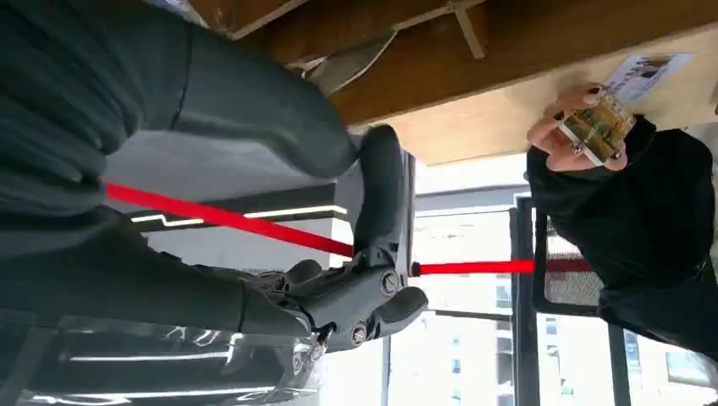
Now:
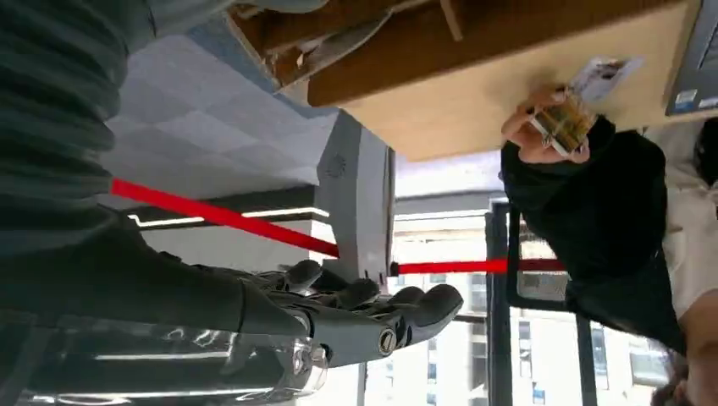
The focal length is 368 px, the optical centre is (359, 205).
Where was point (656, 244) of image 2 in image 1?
[702, 255]
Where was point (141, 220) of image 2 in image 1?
[168, 220]
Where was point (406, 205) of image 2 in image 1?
[427, 201]
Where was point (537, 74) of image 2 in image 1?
[566, 76]
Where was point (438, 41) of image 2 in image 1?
[455, 59]
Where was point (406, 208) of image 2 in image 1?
[427, 204]
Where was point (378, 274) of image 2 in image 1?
[399, 275]
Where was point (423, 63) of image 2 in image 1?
[438, 85]
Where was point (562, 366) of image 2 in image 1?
[593, 365]
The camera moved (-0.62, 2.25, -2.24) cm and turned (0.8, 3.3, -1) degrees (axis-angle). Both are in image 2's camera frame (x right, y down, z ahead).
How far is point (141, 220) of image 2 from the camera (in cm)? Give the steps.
Same point in image 1: (168, 220)
Lens distortion: small
With the camera's turn undone = (168, 220) rotated by (-0.8, -3.3, 1) degrees = (140, 222)
Parallax in y = 222 - 220 = 2 px, too small to triangulate
Depth ≈ 485.7 cm
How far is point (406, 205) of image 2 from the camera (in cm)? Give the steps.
Same point in image 1: (427, 201)
Lens distortion: small
With the camera's turn undone = (427, 201) rotated by (-0.8, -3.3, 1) degrees = (405, 207)
Parallax in y = 207 - 205 = 2 px, too small to triangulate
Depth ≈ 385.7 cm
